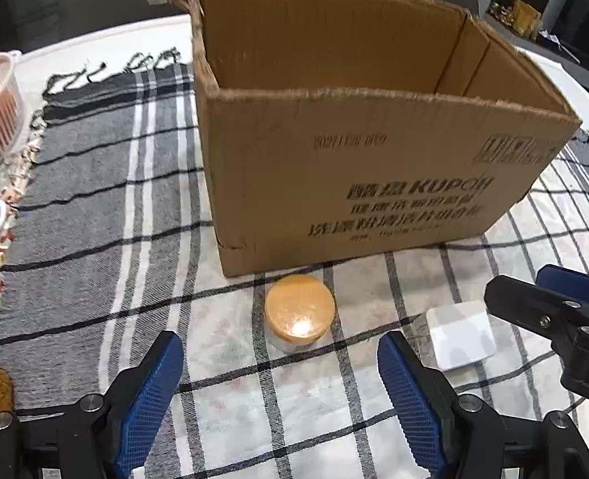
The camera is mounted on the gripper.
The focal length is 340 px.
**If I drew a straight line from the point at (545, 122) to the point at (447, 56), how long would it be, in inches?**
In the real scene, the point at (545, 122) and the point at (447, 56) are separated by 6.1 inches, point to point.

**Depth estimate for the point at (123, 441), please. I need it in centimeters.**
The distance between the lens and the point at (123, 441) is 6.2 centimeters.

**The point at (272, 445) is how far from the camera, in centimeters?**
Looking through the camera, the point at (272, 445) is about 17.9 centimeters away.

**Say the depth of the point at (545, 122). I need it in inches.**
Along the camera's viewing axis, the point at (545, 122) is 5.6 inches out.

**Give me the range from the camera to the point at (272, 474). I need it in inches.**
The z-distance from the camera to the point at (272, 474) is 6.7 inches.

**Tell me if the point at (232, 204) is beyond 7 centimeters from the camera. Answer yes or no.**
yes

